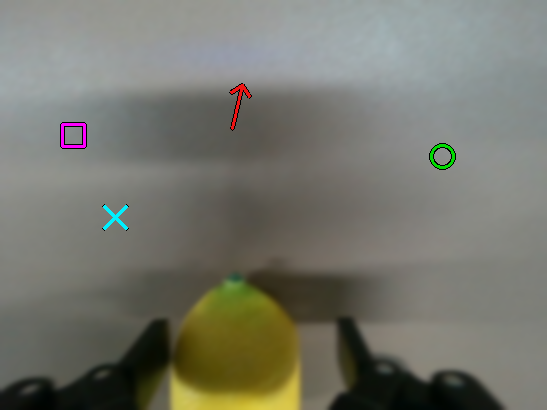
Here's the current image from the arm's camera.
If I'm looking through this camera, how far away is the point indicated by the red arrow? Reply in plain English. That's 13.7 cm.
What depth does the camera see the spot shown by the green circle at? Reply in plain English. The depth is 13.9 cm.
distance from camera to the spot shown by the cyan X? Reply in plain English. Its depth is about 16.2 cm.
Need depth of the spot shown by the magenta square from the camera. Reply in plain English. That's 15.0 cm.
